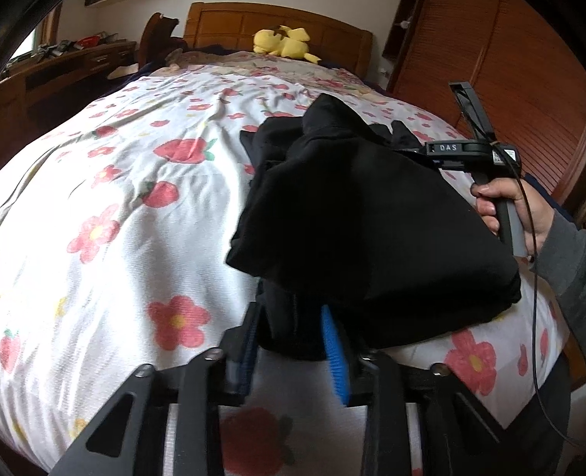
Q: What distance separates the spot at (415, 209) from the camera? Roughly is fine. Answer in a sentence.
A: The spot at (415, 209) lies at roughly 12 centimeters from the camera.
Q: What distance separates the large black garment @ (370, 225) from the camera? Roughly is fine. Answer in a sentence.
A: The large black garment @ (370, 225) lies at roughly 12 centimeters from the camera.
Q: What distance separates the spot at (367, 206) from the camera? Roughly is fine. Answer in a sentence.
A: The spot at (367, 206) lies at roughly 12 centimeters from the camera.
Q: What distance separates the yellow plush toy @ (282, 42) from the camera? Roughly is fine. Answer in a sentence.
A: The yellow plush toy @ (282, 42) lies at roughly 131 centimeters from the camera.
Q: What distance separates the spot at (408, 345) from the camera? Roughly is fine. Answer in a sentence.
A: The spot at (408, 345) lies at roughly 13 centimeters from the camera.
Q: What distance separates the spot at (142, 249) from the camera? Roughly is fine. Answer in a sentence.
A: The spot at (142, 249) lies at roughly 13 centimeters from the camera.
